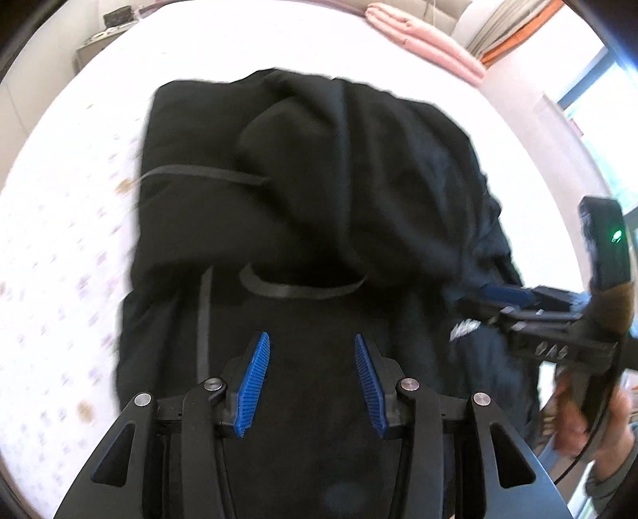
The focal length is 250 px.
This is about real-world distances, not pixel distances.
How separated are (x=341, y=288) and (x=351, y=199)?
91mm

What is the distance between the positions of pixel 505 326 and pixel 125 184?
1.359 feet

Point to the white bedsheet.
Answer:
(68, 223)

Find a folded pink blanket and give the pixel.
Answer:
(422, 43)

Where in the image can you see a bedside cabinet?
(100, 43)

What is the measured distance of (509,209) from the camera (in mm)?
486

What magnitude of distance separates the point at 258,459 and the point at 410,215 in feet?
0.789

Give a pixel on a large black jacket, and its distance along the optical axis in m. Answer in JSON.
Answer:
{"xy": [304, 191], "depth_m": 0.173}

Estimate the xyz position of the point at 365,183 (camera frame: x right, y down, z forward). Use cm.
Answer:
(3.8, -6.5, 17.6)

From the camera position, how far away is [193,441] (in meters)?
0.045

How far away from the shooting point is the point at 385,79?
0.522 metres

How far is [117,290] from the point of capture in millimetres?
195

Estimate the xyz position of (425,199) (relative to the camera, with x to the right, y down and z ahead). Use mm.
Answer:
(93, -60, 187)

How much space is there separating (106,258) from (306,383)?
25.1 cm

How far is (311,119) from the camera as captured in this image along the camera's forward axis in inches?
6.52

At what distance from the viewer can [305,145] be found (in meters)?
0.167

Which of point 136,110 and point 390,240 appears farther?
point 136,110

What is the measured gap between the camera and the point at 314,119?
16.6 centimetres

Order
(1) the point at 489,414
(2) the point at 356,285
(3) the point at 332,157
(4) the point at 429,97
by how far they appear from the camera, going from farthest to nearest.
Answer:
(4) the point at 429,97 → (2) the point at 356,285 → (3) the point at 332,157 → (1) the point at 489,414

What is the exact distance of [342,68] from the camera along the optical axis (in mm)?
466

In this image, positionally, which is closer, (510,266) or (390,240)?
(390,240)
